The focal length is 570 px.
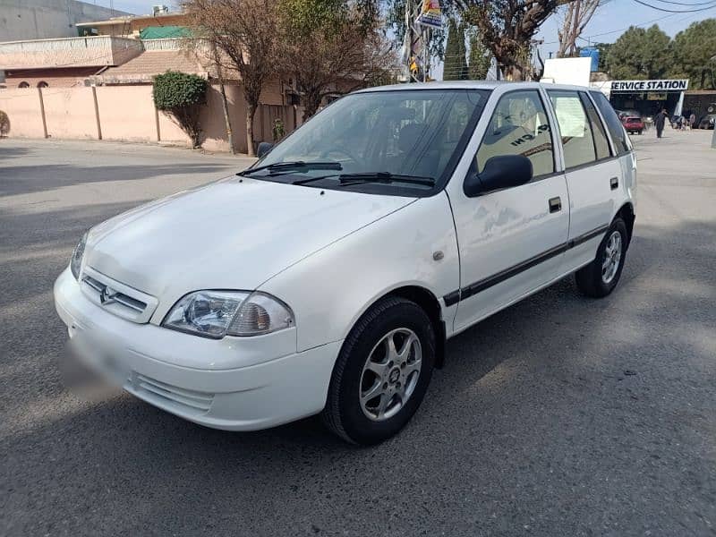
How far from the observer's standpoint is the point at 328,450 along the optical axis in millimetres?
2869

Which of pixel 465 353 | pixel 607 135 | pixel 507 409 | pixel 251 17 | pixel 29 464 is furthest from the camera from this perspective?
pixel 251 17

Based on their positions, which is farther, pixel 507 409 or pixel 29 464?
pixel 507 409

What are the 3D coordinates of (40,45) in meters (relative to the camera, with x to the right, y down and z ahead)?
(-17.82, -12.54, 32.03)

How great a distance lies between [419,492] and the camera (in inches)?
100

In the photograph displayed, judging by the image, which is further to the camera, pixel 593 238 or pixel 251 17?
pixel 251 17

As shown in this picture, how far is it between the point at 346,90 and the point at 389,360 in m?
24.1

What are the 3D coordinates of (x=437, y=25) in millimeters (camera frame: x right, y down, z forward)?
(1801, -5526, 12969)

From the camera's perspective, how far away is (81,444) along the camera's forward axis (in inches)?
113

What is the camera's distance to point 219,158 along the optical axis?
68.0ft

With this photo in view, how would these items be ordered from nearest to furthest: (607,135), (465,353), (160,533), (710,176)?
(160,533)
(465,353)
(607,135)
(710,176)

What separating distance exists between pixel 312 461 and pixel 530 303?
285 cm

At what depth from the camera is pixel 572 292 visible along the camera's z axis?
5.27 m

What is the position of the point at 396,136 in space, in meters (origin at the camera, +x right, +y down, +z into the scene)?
(0.24, -0.82, 3.52)

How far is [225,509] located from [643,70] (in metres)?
80.0

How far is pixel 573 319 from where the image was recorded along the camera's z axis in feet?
15.2

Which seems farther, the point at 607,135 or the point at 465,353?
the point at 607,135

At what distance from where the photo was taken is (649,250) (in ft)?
22.7

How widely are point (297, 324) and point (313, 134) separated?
2.06m

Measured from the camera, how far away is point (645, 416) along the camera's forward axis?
10.4ft

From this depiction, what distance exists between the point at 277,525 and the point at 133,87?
26.3 meters

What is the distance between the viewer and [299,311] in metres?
2.34

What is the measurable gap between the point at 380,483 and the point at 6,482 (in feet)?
5.55
